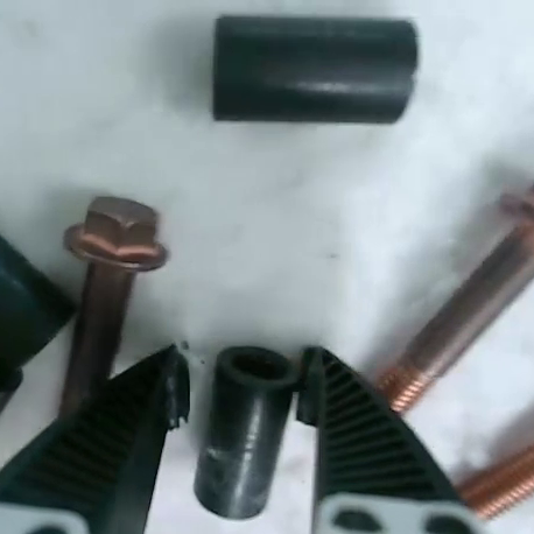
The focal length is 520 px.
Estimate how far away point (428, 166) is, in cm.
10.8
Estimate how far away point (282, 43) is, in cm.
9.1
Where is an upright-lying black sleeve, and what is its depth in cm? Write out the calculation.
Pixel: (243, 434)
Edges: (230, 519), (261, 347)
Size in pixels = √((261 - 230)² + (519 - 347)²) = 175 px
Actual size ≈ 4.2 cm
Depth = focal length × actual size / size in pixels = 520 × 4.2 / 175 = 12.5 cm
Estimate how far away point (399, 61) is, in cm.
9.1
